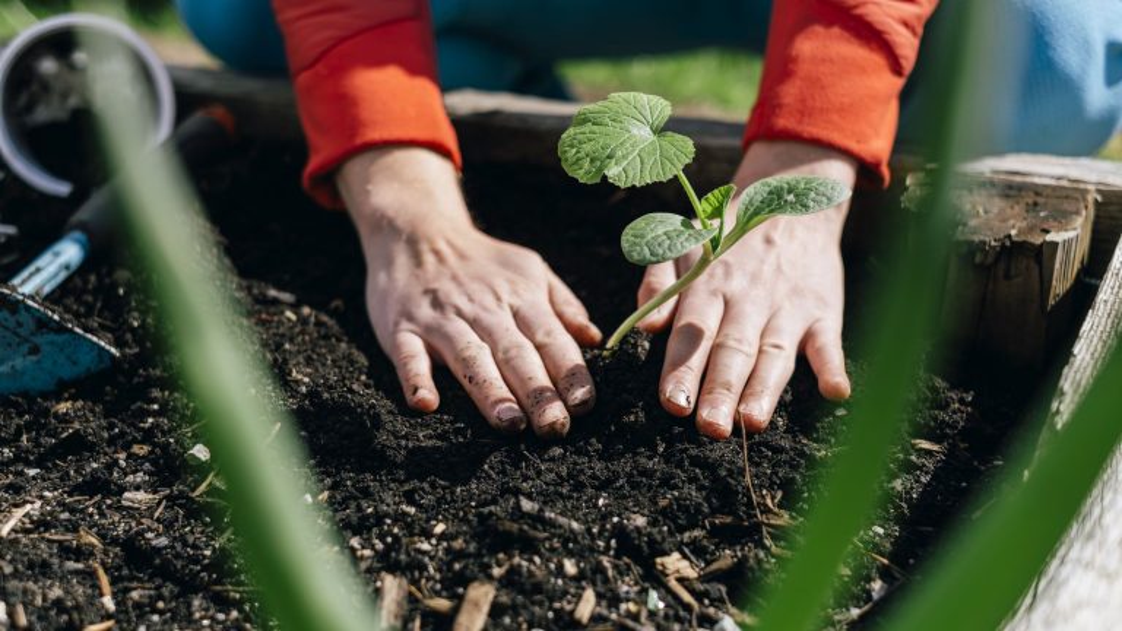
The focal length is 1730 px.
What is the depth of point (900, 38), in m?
1.20
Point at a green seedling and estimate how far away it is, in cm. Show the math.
Position in the image: (656, 159)
Endpoints: (563, 136), (823, 209)
Apparent size = √((823 - 563)² + (209 - 136)²) = 270 px
Real size ≈ 16.0 cm
Depth = focal length · real size / apparent size = 1730 · 16.0 / 270 = 102.5 cm
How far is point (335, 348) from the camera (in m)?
1.18
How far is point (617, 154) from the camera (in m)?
1.01
